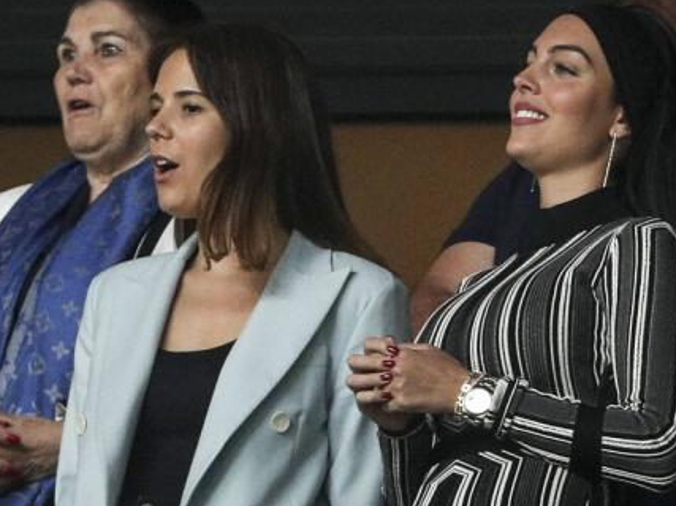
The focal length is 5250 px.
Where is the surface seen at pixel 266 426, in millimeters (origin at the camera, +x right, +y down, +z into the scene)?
(-106, 258, 7818)

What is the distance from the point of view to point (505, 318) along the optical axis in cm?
738

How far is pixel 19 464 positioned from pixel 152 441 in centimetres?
81

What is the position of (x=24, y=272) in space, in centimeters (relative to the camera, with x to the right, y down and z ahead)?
(-54, 3, 913)

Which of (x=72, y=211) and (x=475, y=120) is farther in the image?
(x=475, y=120)

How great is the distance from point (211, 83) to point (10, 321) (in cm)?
92

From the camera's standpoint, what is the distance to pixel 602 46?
25.5ft

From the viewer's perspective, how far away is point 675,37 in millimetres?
7900

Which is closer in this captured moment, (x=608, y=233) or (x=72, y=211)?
(x=608, y=233)

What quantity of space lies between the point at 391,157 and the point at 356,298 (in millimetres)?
3449

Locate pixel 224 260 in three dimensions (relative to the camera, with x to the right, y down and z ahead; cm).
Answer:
(-18, 1, 824)

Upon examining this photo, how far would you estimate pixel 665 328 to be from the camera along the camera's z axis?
709 cm

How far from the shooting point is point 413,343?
728 centimetres

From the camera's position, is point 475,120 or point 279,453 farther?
point 475,120

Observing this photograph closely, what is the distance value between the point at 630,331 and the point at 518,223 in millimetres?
1942

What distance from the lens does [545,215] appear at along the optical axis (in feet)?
25.2

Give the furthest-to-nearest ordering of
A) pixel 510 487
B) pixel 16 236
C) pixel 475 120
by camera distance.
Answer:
pixel 475 120 > pixel 16 236 > pixel 510 487

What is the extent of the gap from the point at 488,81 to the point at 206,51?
308cm

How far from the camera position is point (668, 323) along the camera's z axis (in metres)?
7.10

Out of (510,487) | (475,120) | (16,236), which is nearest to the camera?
(510,487)

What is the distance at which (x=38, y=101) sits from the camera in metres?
11.6

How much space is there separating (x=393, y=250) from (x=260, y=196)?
3322mm

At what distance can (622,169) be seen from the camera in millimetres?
7713
